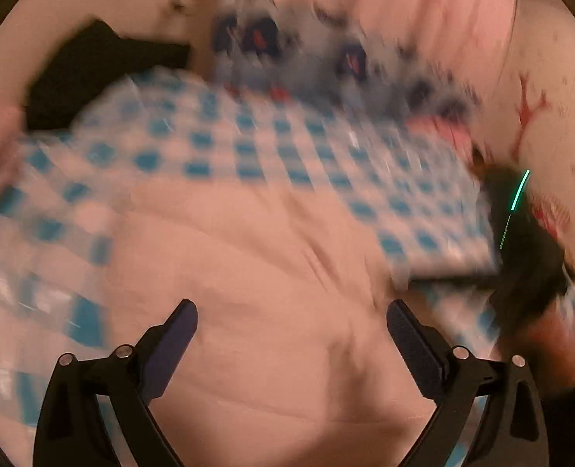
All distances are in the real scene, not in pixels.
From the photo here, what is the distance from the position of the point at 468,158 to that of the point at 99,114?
5.603 ft

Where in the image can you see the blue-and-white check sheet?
[276,137]

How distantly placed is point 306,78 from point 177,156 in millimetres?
720

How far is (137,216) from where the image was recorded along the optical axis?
0.29m

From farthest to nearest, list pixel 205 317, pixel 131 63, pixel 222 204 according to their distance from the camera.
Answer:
pixel 131 63
pixel 222 204
pixel 205 317

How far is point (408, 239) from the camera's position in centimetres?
43.7

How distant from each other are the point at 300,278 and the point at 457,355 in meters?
0.22

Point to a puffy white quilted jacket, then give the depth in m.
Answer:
(253, 262), 0.280 m

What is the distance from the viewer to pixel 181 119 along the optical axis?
0.51 m

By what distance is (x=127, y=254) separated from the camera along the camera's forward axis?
0.771 feet

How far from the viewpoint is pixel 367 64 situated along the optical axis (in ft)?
2.69

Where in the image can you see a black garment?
(98, 71)

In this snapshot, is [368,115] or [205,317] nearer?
[205,317]

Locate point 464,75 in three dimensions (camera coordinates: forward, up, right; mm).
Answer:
(899, 949, 1059)

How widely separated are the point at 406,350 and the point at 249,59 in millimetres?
1006

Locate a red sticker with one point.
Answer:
(529,110)

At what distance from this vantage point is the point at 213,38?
621mm

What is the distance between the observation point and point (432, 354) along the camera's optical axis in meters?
0.07

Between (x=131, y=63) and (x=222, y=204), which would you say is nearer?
(x=222, y=204)

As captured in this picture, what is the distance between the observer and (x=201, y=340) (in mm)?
192

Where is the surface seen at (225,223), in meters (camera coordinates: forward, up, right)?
(0.321, 0.014, -0.085)
